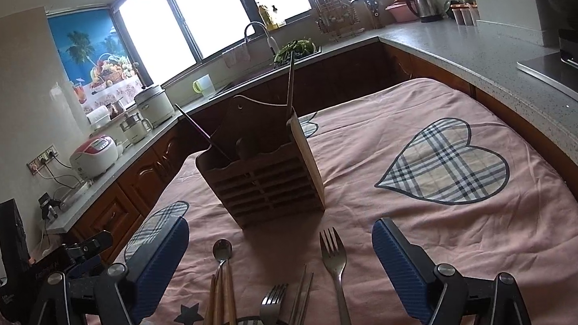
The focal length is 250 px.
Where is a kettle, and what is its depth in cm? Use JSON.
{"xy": [423, 3], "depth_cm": 103.8}
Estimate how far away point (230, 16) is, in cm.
196.0
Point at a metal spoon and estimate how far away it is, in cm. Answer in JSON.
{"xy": [220, 256], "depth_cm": 33.7}
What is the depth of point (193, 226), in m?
0.436
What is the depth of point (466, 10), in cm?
67.5
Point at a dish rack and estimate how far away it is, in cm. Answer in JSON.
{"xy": [333, 13], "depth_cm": 148.6}
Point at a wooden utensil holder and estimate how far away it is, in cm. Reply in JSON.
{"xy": [262, 178], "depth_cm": 33.2}
